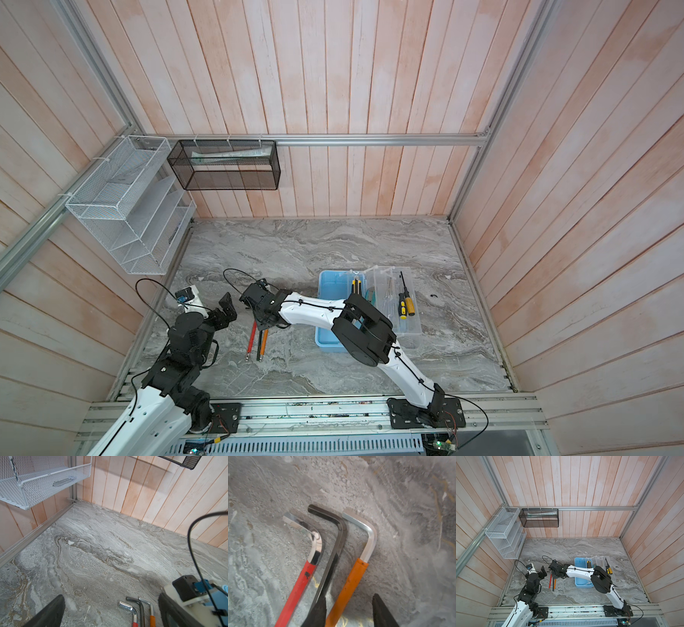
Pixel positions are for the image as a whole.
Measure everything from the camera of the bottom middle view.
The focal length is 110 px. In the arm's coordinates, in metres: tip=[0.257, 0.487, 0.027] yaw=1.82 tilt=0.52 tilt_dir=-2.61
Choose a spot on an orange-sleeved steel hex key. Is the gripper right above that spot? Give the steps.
Orange-sleeved steel hex key: pixel (351, 578)
Where the gripper would land: (346, 599)
Error right in the picture ≈ 0.003 m
Error up in the picture ≈ 0.018 m
Picture right, in the arm's axes = (cos(yaw), sin(yaw)) = (cos(1.82), sin(1.82)) = (-0.247, 0.969)
Picture up, in the arm's axes = (-sin(yaw), cos(yaw)) = (-0.969, -0.247)
Move = error right * picture right + error up * picture up = 0.003 * (-0.247, 0.969) + 0.018 * (-0.969, -0.247) = (-0.018, -0.002) m
Goal = tip + move = (0.257, 0.487) + (-0.018, -0.002) = (0.239, 0.485) m
Length of the move = sqrt((-0.018)^2 + (-0.002)^2) = 0.018 m
Lined up (within 0.02 m)? 0.018 < 0.02, so yes
